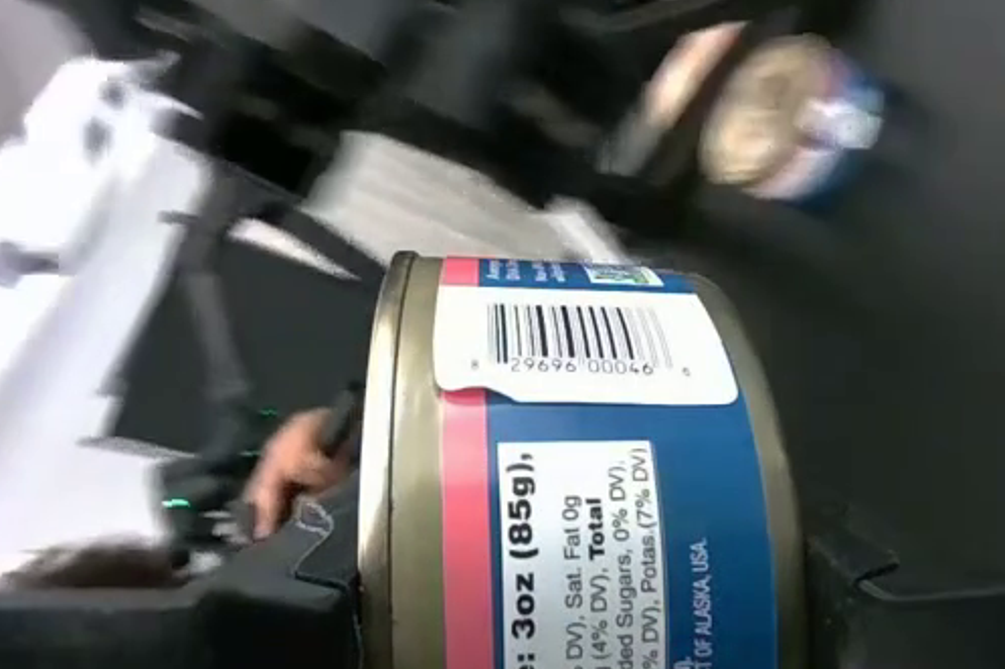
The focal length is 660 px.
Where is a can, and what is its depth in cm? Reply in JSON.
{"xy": [581, 566], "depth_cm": 6.1}
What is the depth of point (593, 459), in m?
0.066
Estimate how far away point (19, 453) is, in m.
1.947
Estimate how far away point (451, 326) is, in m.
0.078
